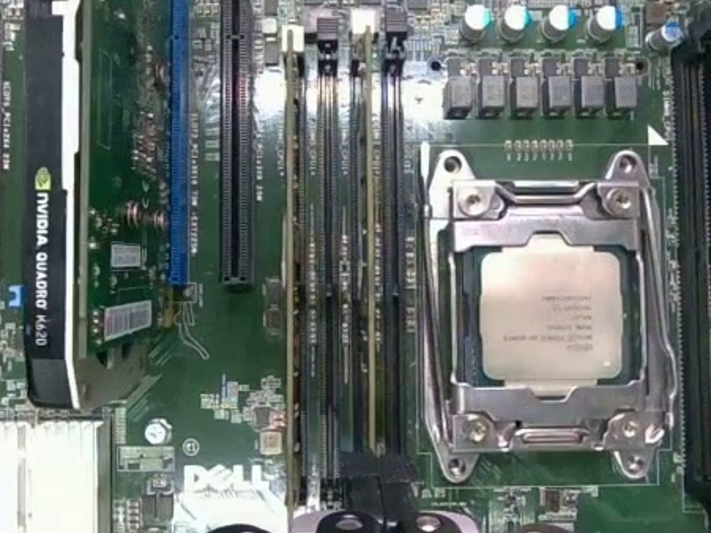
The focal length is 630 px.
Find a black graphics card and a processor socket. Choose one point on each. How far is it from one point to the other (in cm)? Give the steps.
Black graphics card: pixel (52, 201), depth ≈ 12.8 cm
Processor socket: pixel (554, 313), depth ≈ 18.9 cm
Gap in the image plane ≈ 12.8 cm
Depth gap = 18.9 - 12.8 = 6.1 cm
Total distance = √(gap in the image plane² + depth gap²) = √(12.8² + 6.1²) = 14.2 cm
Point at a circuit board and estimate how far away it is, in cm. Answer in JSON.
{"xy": [150, 327], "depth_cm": 16.8}
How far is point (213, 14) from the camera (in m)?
0.201
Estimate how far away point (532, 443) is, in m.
0.190
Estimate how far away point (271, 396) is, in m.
0.195
